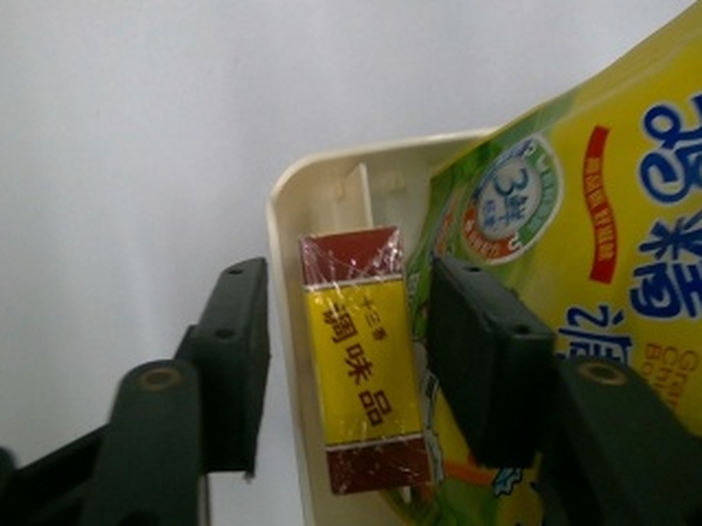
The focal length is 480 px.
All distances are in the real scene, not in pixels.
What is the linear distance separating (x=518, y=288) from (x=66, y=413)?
202 millimetres

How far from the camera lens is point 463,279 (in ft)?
0.309

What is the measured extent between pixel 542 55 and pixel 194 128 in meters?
0.183

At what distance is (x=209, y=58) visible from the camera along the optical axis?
22.3cm

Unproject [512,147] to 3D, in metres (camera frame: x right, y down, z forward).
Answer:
(0.053, -0.038, 0.163)

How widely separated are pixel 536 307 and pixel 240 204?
0.469 feet

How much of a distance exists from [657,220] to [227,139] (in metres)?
0.177

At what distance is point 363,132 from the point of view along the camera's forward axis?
0.238 meters

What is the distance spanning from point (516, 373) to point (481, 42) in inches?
8.73

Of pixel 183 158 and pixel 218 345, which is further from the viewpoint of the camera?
pixel 183 158

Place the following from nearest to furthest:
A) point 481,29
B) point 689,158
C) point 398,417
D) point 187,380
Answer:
point 187,380
point 689,158
point 398,417
point 481,29

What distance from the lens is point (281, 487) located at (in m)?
0.229

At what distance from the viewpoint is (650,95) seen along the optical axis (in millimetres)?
115

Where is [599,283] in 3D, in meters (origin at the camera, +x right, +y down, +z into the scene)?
(0.061, 0.005, 0.123)

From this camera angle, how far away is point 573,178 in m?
0.134

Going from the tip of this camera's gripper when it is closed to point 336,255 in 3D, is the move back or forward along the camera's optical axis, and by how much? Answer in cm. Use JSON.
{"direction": "forward", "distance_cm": 1.9}

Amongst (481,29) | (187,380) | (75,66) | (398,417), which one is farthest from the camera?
(481,29)

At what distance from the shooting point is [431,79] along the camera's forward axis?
0.245 m

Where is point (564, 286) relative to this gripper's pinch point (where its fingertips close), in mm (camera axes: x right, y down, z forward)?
(57, 0, 18)

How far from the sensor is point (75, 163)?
21.1cm

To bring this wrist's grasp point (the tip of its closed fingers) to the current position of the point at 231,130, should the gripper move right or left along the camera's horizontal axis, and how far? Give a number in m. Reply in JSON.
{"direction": "left", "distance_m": 0.056}

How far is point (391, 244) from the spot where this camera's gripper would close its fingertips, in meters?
0.018

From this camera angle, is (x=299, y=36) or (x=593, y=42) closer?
(x=299, y=36)

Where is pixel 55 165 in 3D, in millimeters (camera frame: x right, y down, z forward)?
(-137, -45, 209)

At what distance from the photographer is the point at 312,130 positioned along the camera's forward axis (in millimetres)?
233

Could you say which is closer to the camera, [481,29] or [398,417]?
[398,417]
